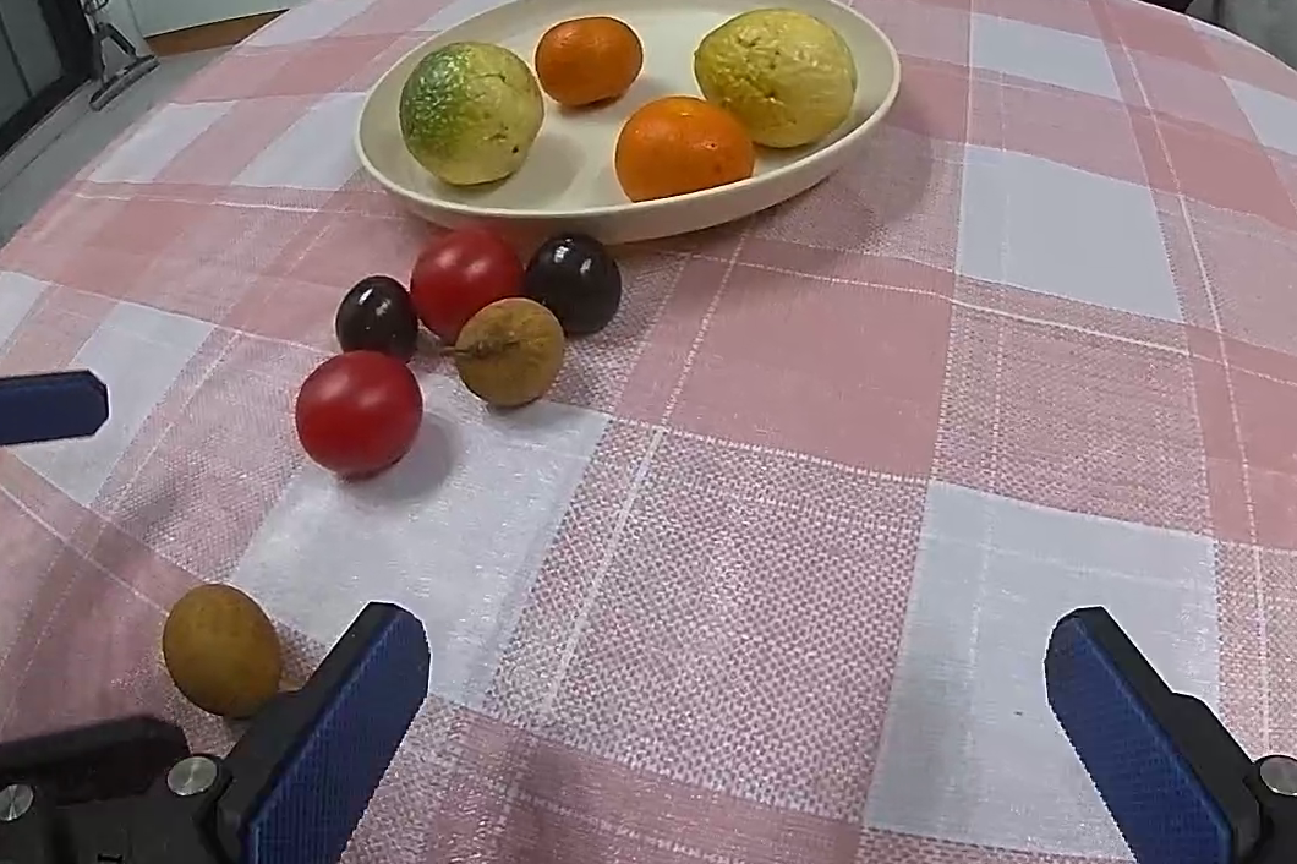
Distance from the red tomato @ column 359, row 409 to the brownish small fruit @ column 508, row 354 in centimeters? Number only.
3.7
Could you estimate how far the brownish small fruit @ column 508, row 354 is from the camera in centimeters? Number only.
16.4
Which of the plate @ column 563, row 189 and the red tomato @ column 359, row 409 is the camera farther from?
plate
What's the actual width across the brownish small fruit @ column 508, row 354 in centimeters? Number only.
2.6
